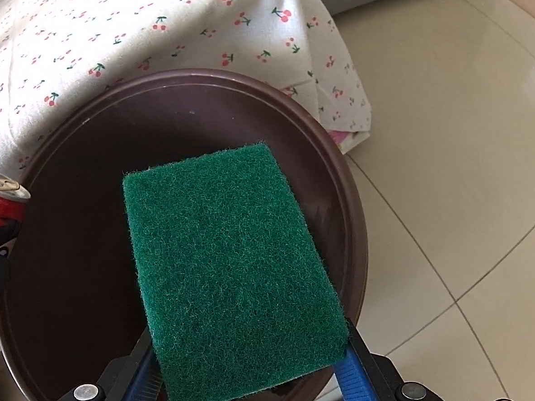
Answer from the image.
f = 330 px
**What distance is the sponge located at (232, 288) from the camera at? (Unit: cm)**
9.4 centimeters or so.

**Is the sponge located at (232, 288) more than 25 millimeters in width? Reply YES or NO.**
YES

